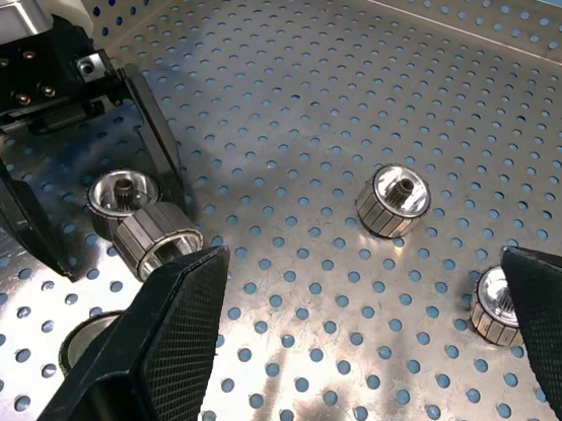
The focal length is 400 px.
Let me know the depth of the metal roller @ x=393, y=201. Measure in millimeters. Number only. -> 212
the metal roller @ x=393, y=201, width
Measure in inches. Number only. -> 1.3
